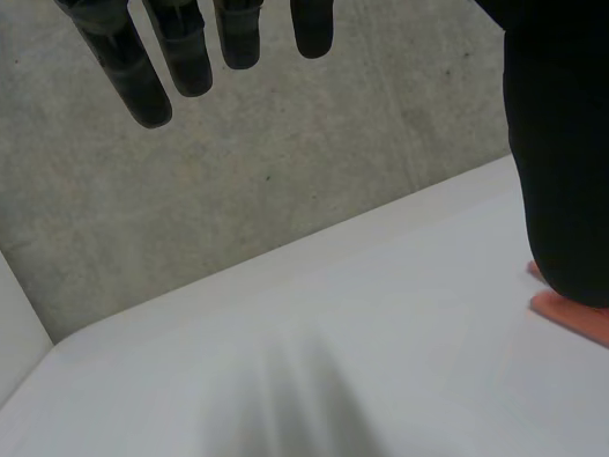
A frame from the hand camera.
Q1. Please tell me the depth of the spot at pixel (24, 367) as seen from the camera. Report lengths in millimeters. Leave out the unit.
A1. 546

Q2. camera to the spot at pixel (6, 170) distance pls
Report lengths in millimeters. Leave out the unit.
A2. 596

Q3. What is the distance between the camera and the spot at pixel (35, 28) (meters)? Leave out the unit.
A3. 0.571

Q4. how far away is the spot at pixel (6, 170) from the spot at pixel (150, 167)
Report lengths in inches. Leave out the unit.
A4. 6.9

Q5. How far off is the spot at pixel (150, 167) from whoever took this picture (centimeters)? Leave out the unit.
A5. 62.4

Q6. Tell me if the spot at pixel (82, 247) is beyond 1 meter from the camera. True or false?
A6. False.

